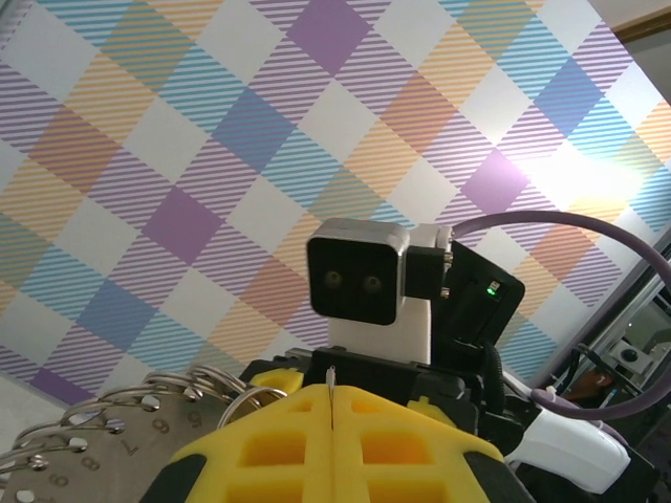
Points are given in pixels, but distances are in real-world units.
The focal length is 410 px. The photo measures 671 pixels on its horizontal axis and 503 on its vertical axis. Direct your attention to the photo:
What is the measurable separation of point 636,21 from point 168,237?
197.1 centimetres

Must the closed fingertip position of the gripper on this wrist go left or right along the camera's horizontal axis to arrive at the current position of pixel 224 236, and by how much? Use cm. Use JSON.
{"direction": "left", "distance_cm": 16.0}

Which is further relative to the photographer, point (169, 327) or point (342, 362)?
point (169, 327)

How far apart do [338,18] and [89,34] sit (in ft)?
1.10

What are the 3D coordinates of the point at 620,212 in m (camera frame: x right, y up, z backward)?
(0.512, 0.072, -0.717)

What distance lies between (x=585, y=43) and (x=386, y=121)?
337mm

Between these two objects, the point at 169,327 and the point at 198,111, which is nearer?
the point at 198,111

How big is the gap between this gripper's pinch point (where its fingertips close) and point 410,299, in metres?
0.10

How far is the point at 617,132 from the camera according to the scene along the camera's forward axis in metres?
0.68

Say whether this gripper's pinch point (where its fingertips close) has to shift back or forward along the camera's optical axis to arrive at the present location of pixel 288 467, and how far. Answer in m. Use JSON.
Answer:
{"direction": "back", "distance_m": 0.032}

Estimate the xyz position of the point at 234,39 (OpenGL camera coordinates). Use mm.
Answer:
(-131, 295, -564)

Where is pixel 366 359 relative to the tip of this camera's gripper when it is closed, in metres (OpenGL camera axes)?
(0.016, -0.013, -0.093)

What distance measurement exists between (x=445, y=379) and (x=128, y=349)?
0.60 meters

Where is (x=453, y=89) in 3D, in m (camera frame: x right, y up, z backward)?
(0.188, 0.248, -0.623)

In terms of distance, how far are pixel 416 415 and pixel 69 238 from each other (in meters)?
0.65

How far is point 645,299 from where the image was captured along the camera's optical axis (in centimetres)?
73.9

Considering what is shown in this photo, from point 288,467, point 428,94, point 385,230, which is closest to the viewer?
point 288,467

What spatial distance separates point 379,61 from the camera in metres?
0.60

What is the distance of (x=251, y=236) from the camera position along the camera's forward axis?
2.077 feet

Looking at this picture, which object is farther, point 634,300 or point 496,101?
point 634,300

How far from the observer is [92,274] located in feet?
2.00

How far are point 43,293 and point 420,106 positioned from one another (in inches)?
24.85

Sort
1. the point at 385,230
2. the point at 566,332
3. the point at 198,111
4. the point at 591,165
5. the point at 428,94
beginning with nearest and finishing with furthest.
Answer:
the point at 385,230
the point at 198,111
the point at 428,94
the point at 591,165
the point at 566,332

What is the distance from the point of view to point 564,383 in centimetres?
74.2

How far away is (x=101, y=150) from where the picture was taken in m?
0.57

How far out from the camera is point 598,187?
27.54 inches

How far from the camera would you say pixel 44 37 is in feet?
1.75
